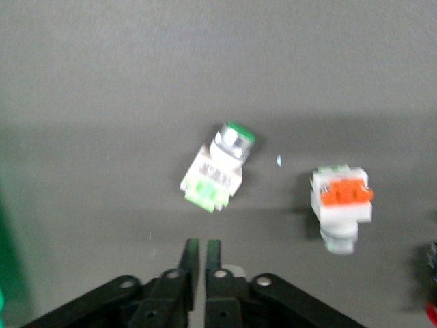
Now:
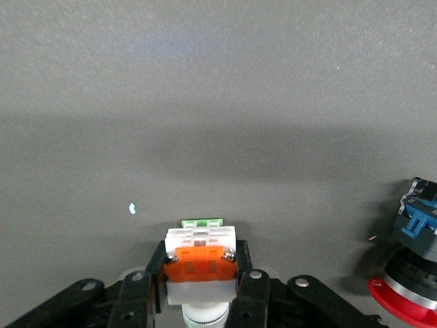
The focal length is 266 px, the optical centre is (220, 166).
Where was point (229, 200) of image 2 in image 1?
[353, 150]
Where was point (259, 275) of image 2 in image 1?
on the gripper
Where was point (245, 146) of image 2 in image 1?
[367, 108]
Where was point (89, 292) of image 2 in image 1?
on the gripper
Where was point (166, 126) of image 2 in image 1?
[309, 97]
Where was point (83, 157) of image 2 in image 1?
[246, 125]
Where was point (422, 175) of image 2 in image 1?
out of view
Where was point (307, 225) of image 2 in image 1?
[414, 167]
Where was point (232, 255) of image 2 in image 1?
[367, 186]
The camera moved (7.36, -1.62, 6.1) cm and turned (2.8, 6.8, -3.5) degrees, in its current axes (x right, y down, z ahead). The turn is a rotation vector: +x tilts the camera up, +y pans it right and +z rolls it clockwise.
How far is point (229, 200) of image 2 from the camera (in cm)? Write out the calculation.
Match in image 1: (353, 150)
Lens distortion: small
With the camera's turn undone = (353, 150) rotated by (-2.8, -6.8, 3.5) degrees = (316, 170)
Disparity in x = 316 − 229 = 87 px
Pixels from centre = 316 − 220 = 96 px
Depth = (focal length × move right − pixels from centre × move ahead) / disparity = (266 × 7.36 − 96 × 6.1) / 87 = (1957.76 − 585.6) / 87 = 1372.16 / 87 = 15.8 cm
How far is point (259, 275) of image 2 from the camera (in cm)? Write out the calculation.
Match in image 1: it moves with the camera, so can't triangulate
Depth by eye ≈ 11.7 cm
